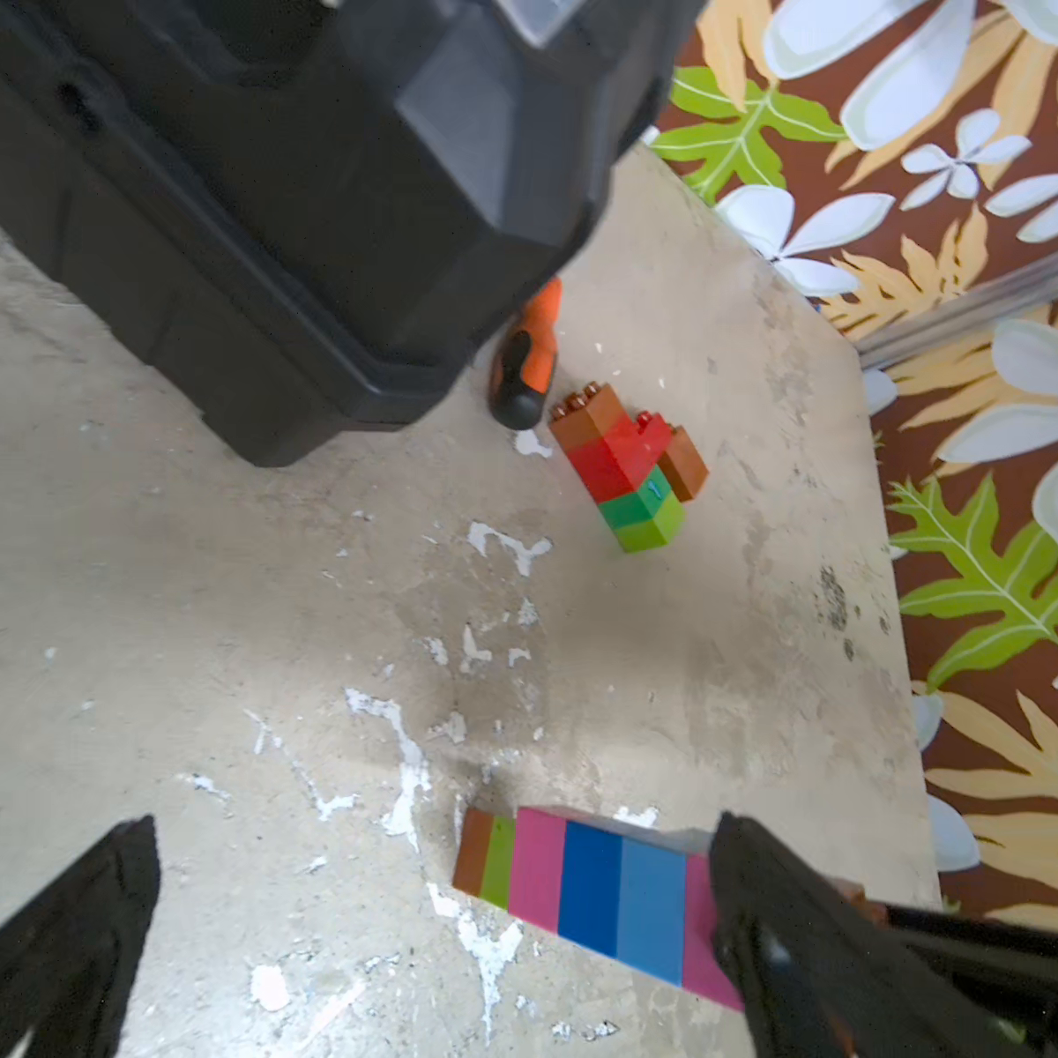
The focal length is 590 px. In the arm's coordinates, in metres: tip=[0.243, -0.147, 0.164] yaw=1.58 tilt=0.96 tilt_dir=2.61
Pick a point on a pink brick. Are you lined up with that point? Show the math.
Pink brick: at (540, 831)
Spot straight below the gripper: (191, 781)
Error right in the image ≈ 0.098 m
Error up in the image ≈ -0.015 m
Image right, in the arm's axes = (cos(yaw), sin(yaw)) = (cos(1.58), sin(1.58)) = (-0.009, 1.000)
Image up, in the arm's axes = (-sin(yaw), cos(yaw)) = (-1.000, -0.009)
Move = error right × image right + error up × image up = 0.098 × (-0.009, 1.000) + (-0.015) × (-1.000, -0.009) = (0.014, 0.098) m
Goal = tip + move = (0.243, -0.147) + (0.014, 0.098) = (0.257, -0.049) m
Distance to move = √(0.014² + 0.098²) = 0.099 m
Lined up (within 0.02 m)? 0.099 ≥ 0.02, so no
